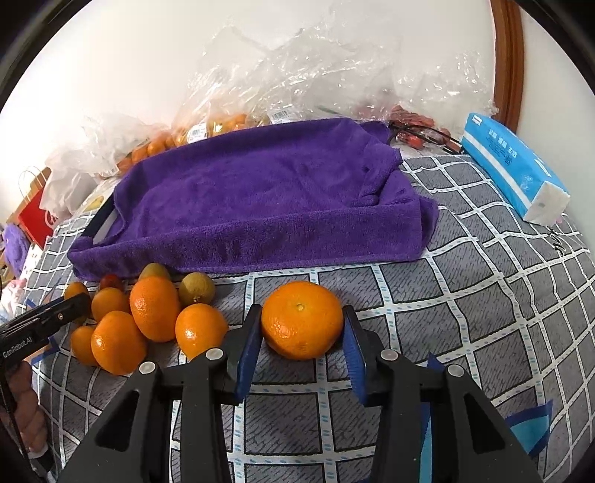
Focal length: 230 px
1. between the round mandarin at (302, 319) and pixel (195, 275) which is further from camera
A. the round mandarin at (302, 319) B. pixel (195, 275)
B.
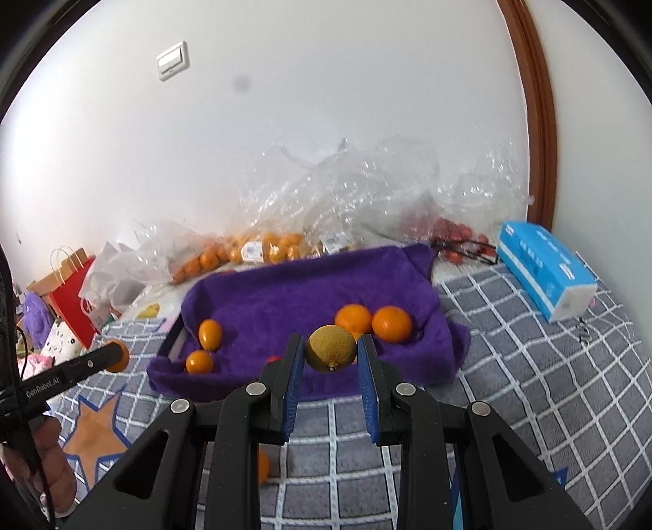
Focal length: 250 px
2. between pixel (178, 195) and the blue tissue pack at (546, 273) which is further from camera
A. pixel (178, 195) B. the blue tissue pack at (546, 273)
A.
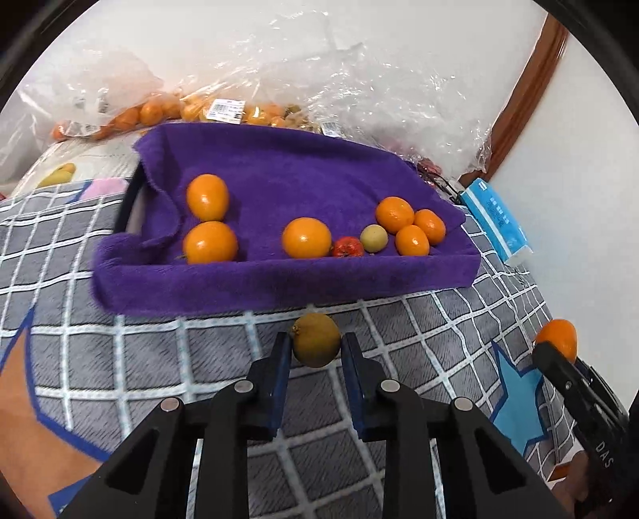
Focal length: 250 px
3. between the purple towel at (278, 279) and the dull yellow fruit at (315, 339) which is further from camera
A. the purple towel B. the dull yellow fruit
A.
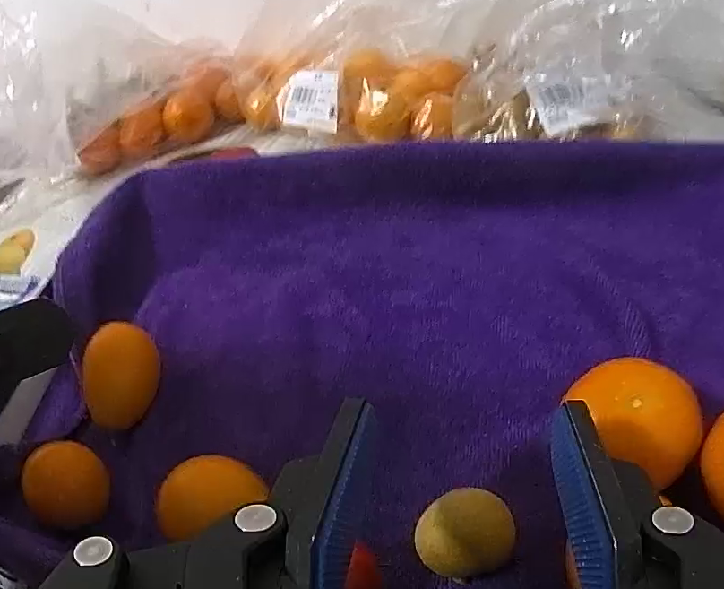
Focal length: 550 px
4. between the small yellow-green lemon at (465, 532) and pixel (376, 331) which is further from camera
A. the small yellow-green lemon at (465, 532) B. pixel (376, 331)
B.
